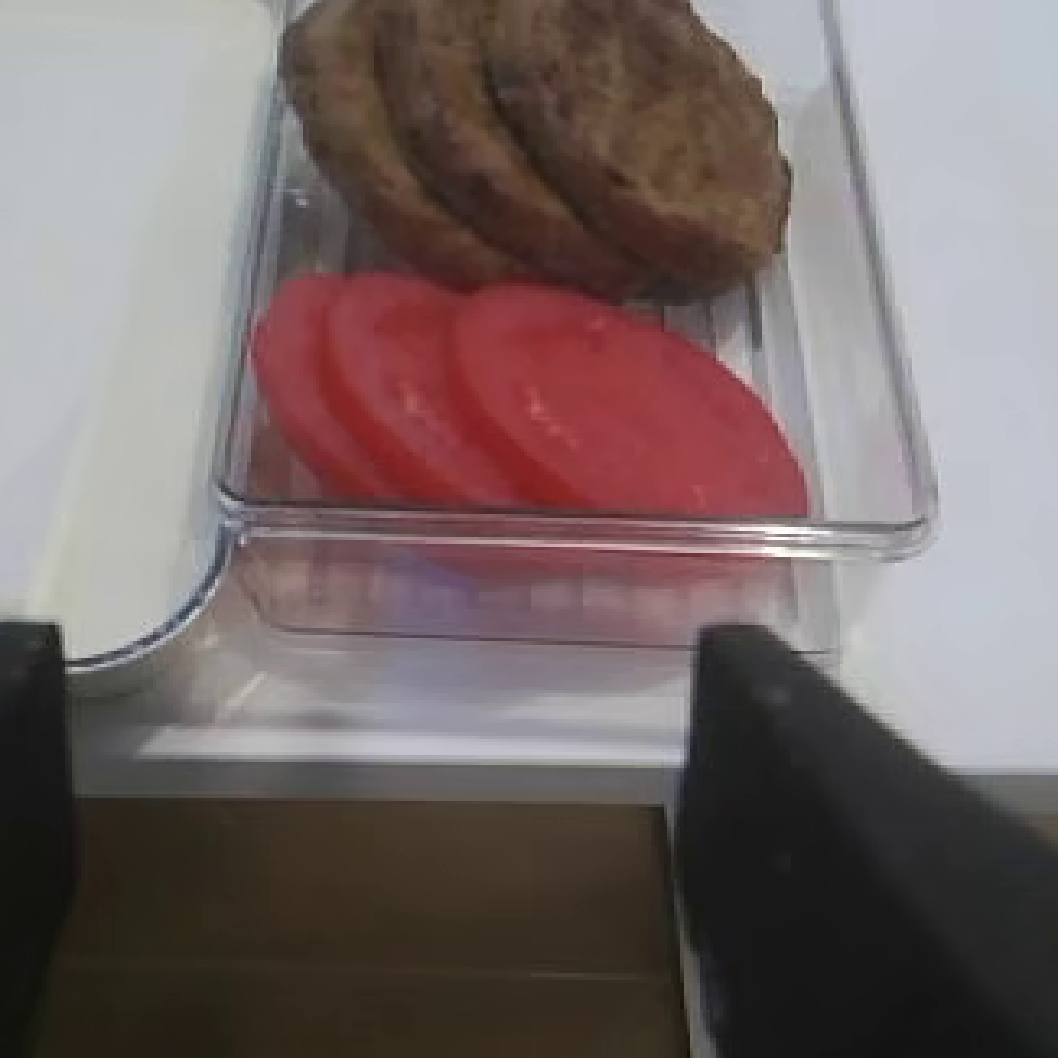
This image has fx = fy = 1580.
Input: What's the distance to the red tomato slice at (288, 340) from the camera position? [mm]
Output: About 320 mm from the camera.
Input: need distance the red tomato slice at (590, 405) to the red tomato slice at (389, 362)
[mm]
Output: Around 45 mm, point to point.
